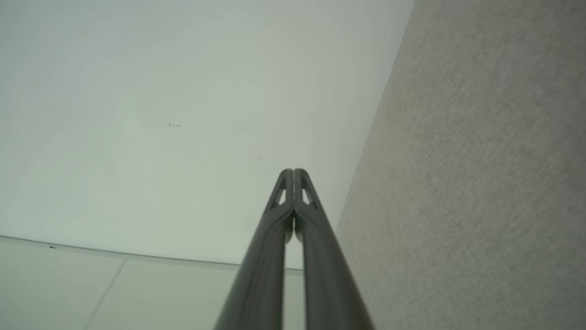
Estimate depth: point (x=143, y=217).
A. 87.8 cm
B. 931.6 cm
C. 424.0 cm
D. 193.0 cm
A

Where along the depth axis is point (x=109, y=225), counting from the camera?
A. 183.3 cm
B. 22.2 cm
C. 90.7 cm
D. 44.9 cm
C

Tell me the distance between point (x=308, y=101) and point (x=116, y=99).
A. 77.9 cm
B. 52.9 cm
B

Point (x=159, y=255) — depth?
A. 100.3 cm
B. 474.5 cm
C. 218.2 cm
A

